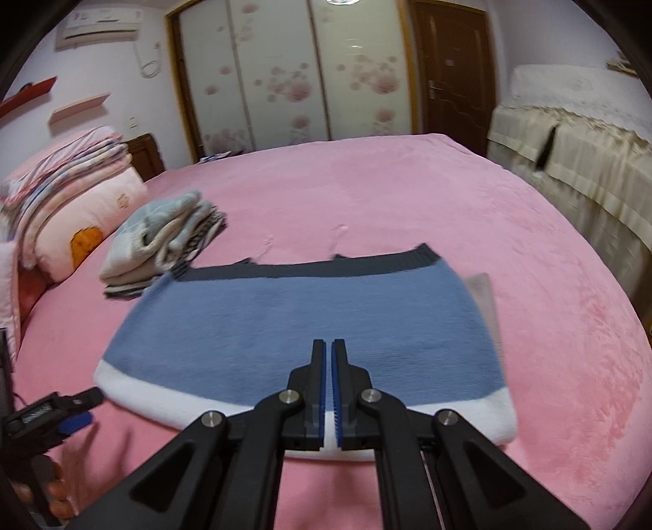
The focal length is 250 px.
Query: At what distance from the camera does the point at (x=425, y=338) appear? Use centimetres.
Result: 21.5 centimetres.
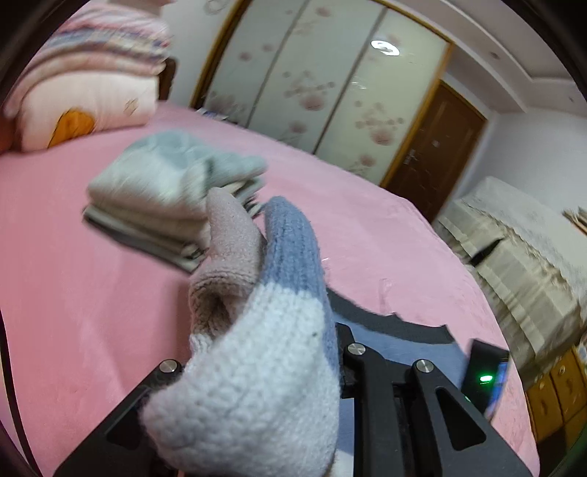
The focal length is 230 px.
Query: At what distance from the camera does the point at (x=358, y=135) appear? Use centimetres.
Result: 182.8 centimetres.
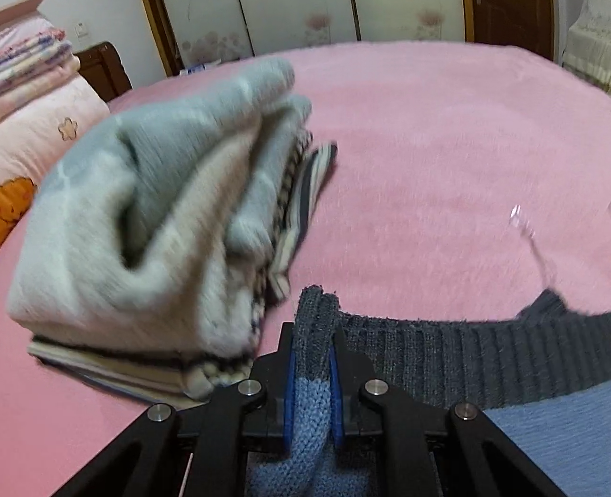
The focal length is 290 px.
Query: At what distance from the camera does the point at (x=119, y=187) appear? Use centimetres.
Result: 9.5 centimetres.
